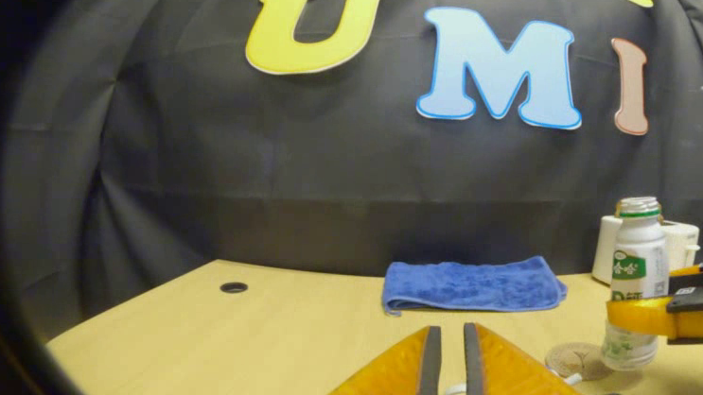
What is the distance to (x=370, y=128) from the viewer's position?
60.7cm

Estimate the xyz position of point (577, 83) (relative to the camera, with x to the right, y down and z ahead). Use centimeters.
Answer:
(50.1, -31.4, 50.4)

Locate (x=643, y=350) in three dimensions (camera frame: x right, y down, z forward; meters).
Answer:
(0.251, 0.172, 0.142)

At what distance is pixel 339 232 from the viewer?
0.644m

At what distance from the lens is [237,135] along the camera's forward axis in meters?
0.637

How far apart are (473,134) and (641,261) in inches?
18.23

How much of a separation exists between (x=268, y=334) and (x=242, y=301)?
0.131m

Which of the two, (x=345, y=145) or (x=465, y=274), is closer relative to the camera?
(x=465, y=274)

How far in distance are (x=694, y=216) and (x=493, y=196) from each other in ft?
2.154

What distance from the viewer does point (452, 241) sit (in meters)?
0.601

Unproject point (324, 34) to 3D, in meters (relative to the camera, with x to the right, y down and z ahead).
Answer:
(-0.093, -0.418, 0.603)

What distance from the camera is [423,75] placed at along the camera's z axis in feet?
1.917

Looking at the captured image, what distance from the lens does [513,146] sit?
55.1 cm

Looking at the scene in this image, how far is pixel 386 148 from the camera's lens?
0.604 m

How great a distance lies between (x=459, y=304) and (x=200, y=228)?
0.628 metres

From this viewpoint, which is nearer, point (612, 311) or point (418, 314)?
point (612, 311)

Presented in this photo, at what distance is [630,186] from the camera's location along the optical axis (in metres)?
0.484

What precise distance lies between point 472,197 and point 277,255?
1.525 ft

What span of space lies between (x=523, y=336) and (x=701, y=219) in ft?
2.446

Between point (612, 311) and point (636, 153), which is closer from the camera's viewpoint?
point (612, 311)

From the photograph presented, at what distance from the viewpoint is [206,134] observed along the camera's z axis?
640 mm
